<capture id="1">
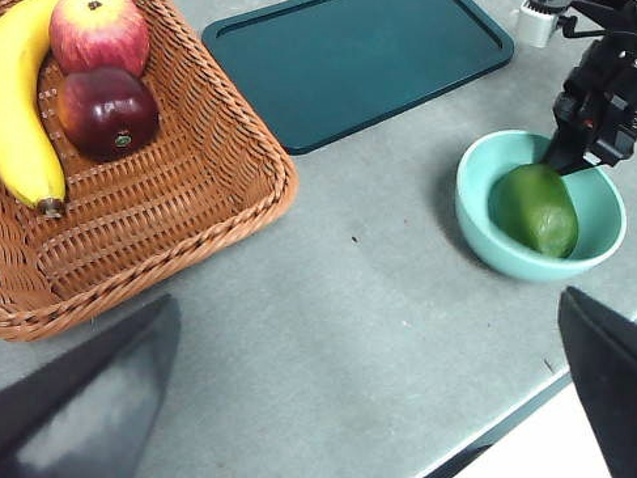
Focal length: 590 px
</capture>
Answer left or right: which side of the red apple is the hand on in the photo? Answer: Right
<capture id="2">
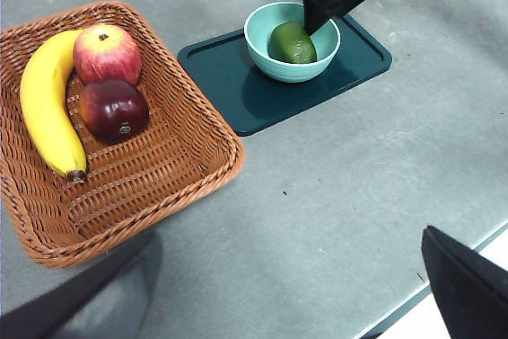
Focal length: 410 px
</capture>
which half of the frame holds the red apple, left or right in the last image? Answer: Left
